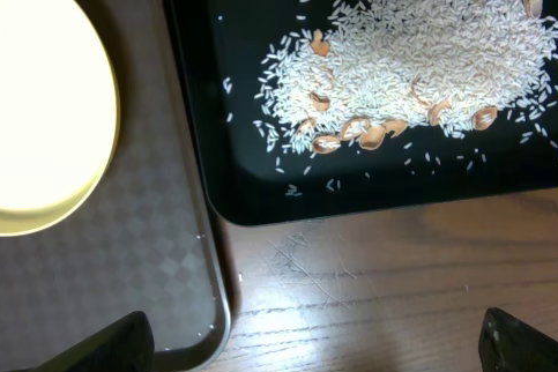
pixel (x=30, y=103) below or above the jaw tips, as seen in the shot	Above.
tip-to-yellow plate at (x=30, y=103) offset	20.1cm left / 2.8cm up / 20.0cm forward.
